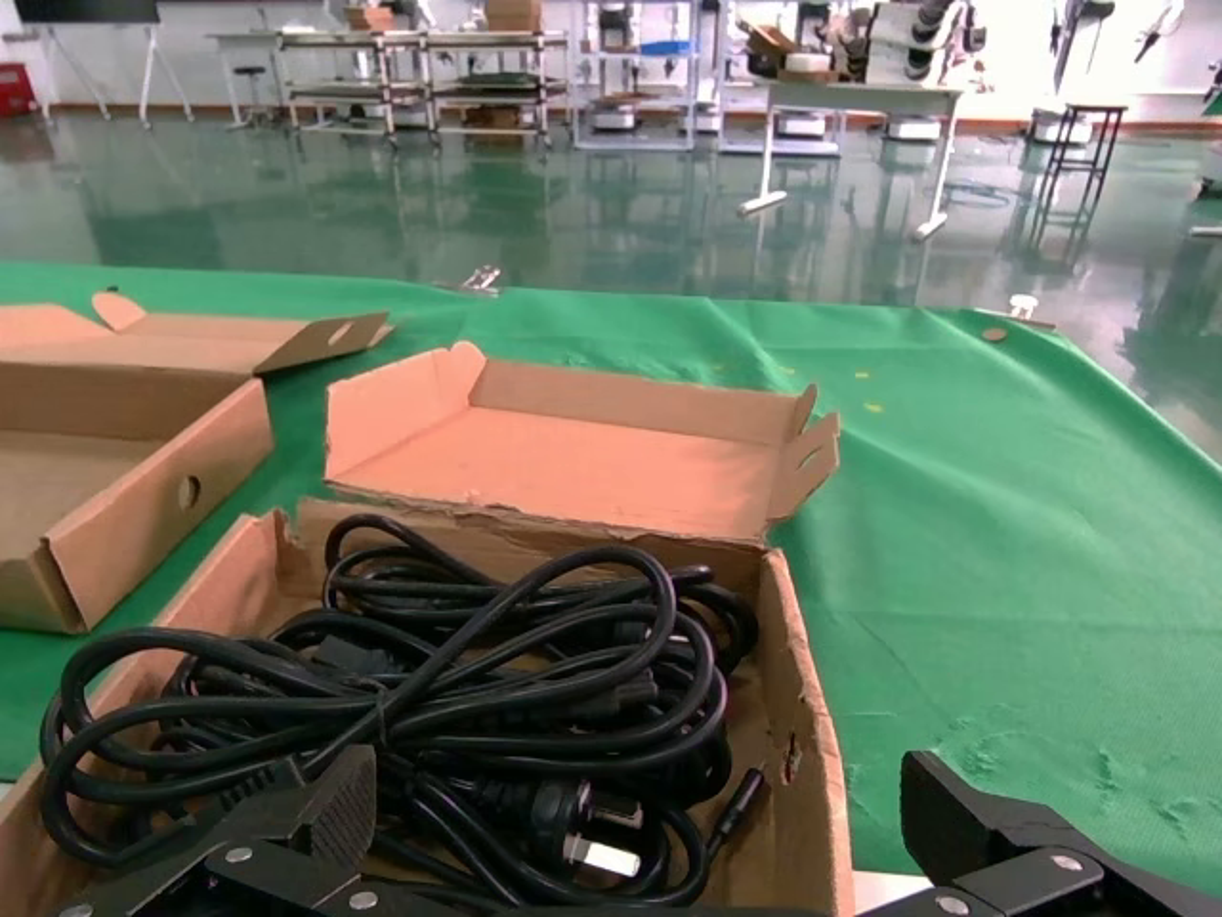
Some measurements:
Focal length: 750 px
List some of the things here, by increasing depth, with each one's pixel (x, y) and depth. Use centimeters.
- black power cable: [552, 734], 24.5 cm
- brown cardboard box: [508, 469], 45.0 cm
- brown cardboard box: [121, 432], 49.5 cm
- white metal table: [783, 96], 323.0 cm
- brown cardboard box: [768, 41], 331.7 cm
- black stool: [1096, 165], 462.9 cm
- white shelving rack: [522, 79], 499.9 cm
- white shelving rack: [613, 104], 510.4 cm
- white metal table: [266, 41], 525.3 cm
- white shelving rack: [400, 81], 529.5 cm
- brown cardboard box: [482, 117], 531.5 cm

